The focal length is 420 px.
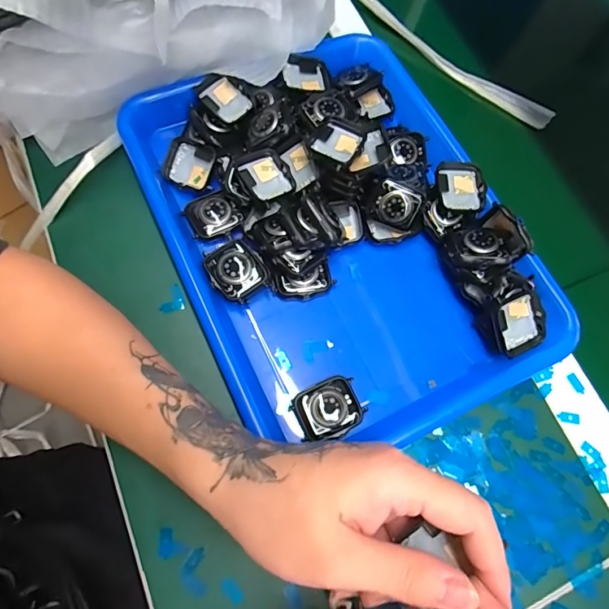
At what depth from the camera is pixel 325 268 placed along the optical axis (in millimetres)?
324

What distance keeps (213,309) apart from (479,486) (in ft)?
0.742

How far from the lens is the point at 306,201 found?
31.2 centimetres

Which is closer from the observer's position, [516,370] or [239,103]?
[516,370]

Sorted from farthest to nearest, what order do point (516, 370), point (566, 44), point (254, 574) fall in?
1. point (566, 44)
2. point (516, 370)
3. point (254, 574)

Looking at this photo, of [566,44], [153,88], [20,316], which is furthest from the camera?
[566,44]

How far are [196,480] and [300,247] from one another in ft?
0.566

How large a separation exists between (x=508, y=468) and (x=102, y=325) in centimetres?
28.6

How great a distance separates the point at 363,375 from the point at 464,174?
18.1 centimetres

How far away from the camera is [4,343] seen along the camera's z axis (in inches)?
9.50

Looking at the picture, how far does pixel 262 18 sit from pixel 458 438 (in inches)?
13.98

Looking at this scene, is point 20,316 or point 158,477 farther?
point 158,477

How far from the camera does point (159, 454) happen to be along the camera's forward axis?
211 millimetres

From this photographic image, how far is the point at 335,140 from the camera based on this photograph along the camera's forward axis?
327 millimetres

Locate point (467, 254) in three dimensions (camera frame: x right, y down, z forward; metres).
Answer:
(0.120, -0.037, 0.311)

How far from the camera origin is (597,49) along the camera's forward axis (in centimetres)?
204.4

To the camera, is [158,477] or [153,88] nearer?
[158,477]

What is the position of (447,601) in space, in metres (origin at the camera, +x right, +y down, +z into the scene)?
(0.059, 0.123, 0.174)

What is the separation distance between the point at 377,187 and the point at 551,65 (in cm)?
234.1

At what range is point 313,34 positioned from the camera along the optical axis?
1.211ft

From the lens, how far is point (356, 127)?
0.332 meters

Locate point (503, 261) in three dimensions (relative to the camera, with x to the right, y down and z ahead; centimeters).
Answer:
(14.4, -3.1, 30.6)

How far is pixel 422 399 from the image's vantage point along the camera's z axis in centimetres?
30.5
